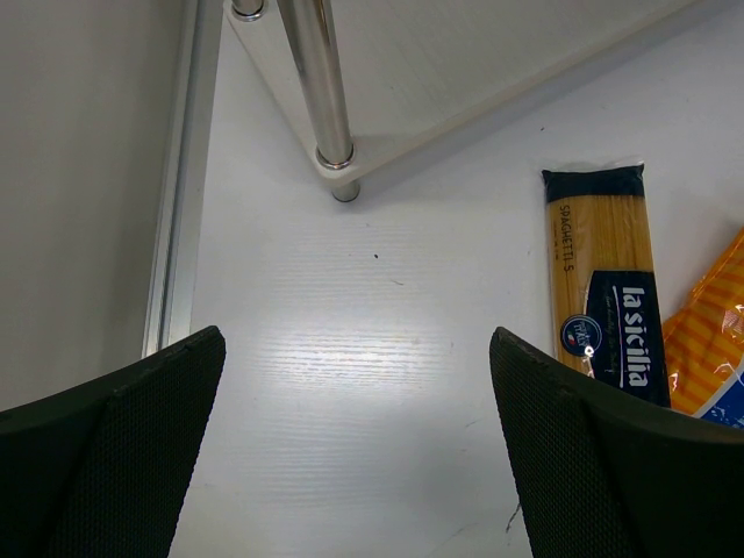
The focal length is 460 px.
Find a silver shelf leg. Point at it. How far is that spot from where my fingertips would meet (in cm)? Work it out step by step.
Where the fingertips would meet: pixel (353, 334), depth ≈ 14.9 cm
Silver shelf leg: pixel (308, 18), depth ≈ 21.0 cm
Ahead = object depth − fingertip depth = 21.0 − 14.9 = 6.1 cm
Right of the fingertips ≈ -2.3 cm
Down from the fingertips ≈ -13.9 cm
Straight-line distance = √(ahead² + right² + down²) = √(6.1² + (-2.3)² + (-13.9)²) = 15.4 cm
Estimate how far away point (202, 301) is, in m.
0.386
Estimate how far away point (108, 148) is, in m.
0.399
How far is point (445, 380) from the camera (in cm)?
36.4
